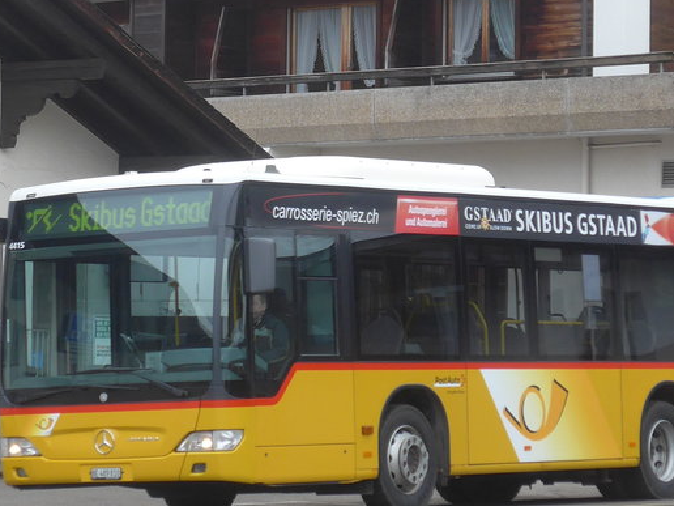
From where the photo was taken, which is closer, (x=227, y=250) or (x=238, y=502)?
(x=227, y=250)

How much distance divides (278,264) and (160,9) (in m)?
23.9

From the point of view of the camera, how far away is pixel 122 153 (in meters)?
31.8

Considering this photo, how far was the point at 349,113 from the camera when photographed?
1618 inches

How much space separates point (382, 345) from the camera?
2211 centimetres

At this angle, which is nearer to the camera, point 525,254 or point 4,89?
point 525,254

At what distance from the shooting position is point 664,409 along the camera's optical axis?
993 inches

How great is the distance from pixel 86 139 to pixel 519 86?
9689 millimetres

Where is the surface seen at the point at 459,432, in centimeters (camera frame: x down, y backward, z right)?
(153, -2273, 104)

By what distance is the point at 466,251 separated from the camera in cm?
2309

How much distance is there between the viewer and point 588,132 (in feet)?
126

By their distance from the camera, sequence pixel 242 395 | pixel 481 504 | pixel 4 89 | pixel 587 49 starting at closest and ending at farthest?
pixel 242 395 → pixel 481 504 → pixel 4 89 → pixel 587 49

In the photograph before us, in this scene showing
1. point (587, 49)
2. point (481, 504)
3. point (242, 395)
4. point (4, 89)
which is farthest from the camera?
point (587, 49)

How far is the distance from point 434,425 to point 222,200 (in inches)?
117

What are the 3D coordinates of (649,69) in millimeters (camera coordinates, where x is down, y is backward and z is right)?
(-2732, -39438, 4669)

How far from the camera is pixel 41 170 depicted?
3078 centimetres

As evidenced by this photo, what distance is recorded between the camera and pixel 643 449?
81.3 feet

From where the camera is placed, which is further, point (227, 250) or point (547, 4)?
point (547, 4)

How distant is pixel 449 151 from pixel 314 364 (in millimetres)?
19572

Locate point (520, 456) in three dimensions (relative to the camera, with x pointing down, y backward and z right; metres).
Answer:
(1.78, -23.24, 1.60)

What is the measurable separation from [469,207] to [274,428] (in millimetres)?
3302

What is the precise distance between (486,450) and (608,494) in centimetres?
290

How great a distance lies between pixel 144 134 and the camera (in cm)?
3145
